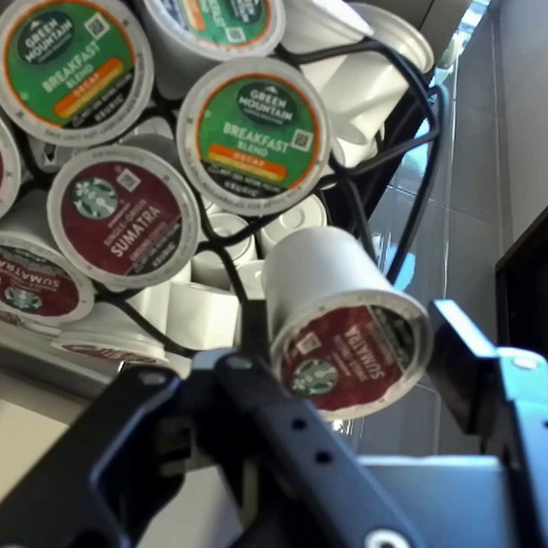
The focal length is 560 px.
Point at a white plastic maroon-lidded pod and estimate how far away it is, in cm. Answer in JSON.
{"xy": [348, 326], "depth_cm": 15.7}
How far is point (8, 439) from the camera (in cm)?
59.1
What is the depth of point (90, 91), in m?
0.17
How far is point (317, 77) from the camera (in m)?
0.21
